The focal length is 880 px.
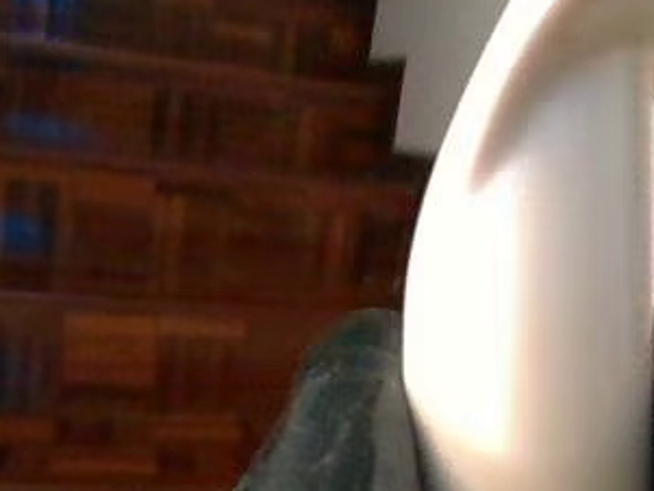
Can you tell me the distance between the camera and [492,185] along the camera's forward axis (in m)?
0.068

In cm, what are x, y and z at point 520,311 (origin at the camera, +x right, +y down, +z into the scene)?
(1.5, 0.5, 6.6)

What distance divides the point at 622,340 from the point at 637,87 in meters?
0.020

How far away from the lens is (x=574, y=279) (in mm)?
66

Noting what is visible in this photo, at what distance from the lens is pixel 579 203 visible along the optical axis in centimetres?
6.6

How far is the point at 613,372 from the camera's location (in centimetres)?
6.6

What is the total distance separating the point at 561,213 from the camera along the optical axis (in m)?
0.066

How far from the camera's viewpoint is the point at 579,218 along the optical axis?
6.6cm

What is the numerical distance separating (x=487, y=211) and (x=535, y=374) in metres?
0.013

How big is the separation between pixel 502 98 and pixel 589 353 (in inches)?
0.81

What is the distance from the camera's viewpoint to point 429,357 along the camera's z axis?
0.070 m

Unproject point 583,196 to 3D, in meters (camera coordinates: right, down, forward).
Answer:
(0.020, -0.004, 0.066)

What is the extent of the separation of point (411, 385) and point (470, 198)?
0.053 feet

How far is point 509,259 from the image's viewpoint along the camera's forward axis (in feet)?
0.219

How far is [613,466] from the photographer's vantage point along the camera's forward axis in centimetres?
6.5

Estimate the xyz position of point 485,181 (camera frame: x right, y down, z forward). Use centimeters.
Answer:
(1.3, -0.5, 6.9)
